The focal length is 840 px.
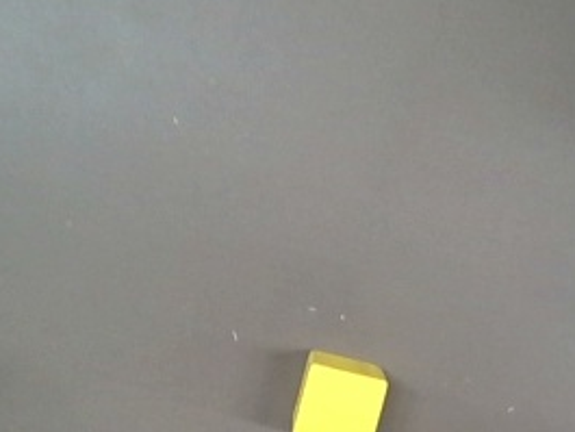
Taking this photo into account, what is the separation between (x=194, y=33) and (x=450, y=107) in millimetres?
169

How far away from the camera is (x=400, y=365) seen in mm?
555

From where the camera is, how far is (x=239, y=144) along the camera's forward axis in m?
0.56

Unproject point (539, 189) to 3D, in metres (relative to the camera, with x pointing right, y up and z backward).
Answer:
(0.166, 0.017, -0.549)

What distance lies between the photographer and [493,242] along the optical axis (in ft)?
1.81

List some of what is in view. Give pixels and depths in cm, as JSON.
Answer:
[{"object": "block", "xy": [339, 404], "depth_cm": 50.8}]

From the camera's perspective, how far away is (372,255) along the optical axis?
0.56 m

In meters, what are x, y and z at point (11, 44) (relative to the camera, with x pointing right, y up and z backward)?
(-0.171, 0.105, -0.562)

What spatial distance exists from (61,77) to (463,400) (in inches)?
13.19

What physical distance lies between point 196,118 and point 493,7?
20.3 cm

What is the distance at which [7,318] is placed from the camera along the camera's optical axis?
1.856ft

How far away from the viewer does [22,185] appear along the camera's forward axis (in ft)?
1.85

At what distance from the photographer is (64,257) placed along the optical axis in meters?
0.56

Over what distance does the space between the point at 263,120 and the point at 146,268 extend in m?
0.12

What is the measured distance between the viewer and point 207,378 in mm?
561
